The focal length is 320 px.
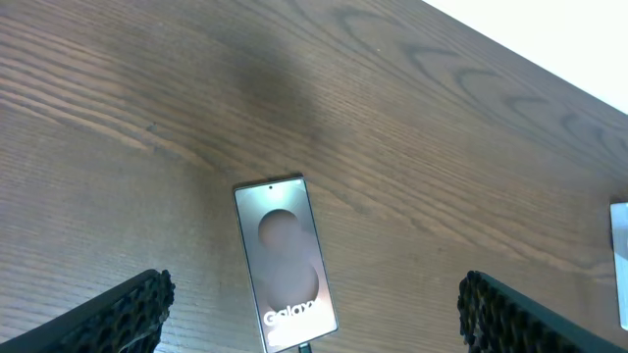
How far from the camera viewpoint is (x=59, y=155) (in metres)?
0.275

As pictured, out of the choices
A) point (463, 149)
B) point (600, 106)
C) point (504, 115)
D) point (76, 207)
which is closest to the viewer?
point (76, 207)

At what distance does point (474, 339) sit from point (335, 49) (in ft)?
1.242

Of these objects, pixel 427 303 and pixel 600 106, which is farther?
pixel 600 106

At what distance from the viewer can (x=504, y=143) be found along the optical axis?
1.601ft

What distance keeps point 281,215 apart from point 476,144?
0.315m

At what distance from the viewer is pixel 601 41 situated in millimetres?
500

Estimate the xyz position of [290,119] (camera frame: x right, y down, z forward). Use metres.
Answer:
(-0.029, -0.065, 0.364)

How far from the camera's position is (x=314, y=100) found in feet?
1.247

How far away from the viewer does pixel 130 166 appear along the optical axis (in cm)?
29.4

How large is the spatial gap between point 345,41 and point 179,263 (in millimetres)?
329

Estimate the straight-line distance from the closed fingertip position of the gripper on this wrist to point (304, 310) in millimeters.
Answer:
243

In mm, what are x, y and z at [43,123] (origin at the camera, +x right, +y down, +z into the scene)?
(-239, -47, 276)

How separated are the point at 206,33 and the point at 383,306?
1.183 feet

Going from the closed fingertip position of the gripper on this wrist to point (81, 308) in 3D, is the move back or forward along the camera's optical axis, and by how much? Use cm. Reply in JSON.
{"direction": "back", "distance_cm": 2.6}

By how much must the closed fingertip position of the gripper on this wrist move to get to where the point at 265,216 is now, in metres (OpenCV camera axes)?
(-0.051, 0.006, 0.226)

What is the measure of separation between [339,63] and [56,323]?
0.391 metres

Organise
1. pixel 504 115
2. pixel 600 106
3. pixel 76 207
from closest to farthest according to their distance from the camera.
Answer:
pixel 76 207, pixel 504 115, pixel 600 106

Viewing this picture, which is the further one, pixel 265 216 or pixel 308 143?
pixel 308 143

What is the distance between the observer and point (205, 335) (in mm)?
287

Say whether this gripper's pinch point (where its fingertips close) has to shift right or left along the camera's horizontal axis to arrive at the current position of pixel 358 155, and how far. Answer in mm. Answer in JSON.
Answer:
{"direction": "right", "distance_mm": 52}

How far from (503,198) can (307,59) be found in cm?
34.2

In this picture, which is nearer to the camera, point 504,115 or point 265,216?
point 265,216

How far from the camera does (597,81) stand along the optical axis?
1.902ft

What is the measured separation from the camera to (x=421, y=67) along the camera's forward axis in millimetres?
456

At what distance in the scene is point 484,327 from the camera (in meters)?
0.087

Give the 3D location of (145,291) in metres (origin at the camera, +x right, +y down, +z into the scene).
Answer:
(-0.048, 0.032, 0.088)
